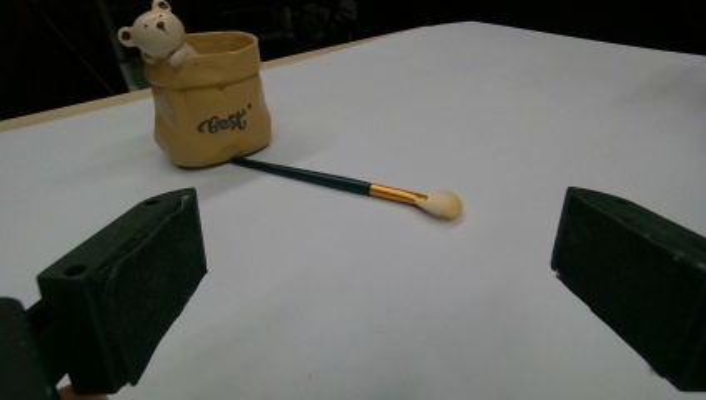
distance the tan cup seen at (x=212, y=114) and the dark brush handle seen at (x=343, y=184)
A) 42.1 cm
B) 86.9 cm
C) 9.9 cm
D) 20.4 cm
C
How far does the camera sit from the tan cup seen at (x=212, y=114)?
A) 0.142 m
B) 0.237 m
B
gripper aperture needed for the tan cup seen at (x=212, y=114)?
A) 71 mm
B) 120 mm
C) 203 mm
A
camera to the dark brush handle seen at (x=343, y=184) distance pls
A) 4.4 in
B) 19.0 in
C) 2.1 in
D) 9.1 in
D
